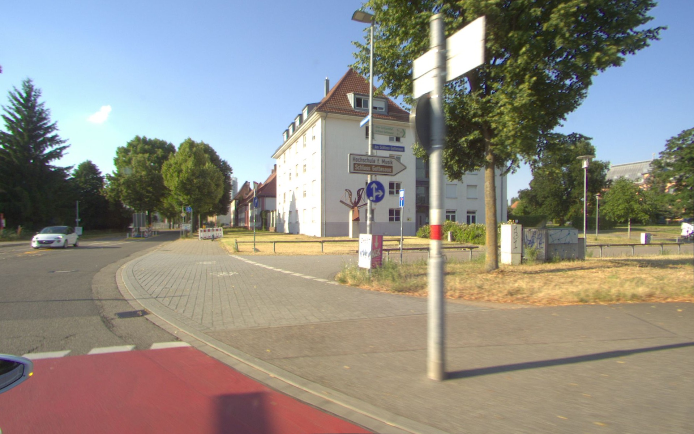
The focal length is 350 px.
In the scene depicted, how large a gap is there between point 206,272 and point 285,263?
332 cm

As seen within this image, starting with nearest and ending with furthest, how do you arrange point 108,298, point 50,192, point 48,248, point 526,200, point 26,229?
point 108,298
point 48,248
point 26,229
point 50,192
point 526,200

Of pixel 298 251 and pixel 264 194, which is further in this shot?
pixel 264 194

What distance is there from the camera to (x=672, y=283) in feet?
27.3

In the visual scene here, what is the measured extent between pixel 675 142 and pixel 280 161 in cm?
6100

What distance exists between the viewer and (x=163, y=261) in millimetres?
15195

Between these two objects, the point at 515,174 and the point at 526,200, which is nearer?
the point at 515,174

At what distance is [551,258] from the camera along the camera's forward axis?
13.0m

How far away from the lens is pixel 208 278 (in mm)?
10254

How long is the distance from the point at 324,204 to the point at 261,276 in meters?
24.1

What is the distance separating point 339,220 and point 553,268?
24.7 m

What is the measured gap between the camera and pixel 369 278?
8922mm

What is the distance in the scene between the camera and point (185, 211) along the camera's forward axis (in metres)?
41.2

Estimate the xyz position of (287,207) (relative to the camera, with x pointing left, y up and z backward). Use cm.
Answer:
(835, 214, -4903)

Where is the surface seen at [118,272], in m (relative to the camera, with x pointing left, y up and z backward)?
(7.53, -1.54, -11.66)

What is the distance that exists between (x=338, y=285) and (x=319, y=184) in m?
26.4

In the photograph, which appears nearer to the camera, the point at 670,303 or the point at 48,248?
the point at 670,303

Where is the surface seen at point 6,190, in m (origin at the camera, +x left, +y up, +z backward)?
(40.61, 3.75, -42.30)

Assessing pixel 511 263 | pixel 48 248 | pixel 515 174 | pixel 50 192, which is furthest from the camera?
pixel 50 192

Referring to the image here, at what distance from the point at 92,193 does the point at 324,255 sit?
208 feet

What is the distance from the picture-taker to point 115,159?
66.9 m

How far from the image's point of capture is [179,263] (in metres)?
14.1

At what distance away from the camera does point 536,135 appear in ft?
27.8
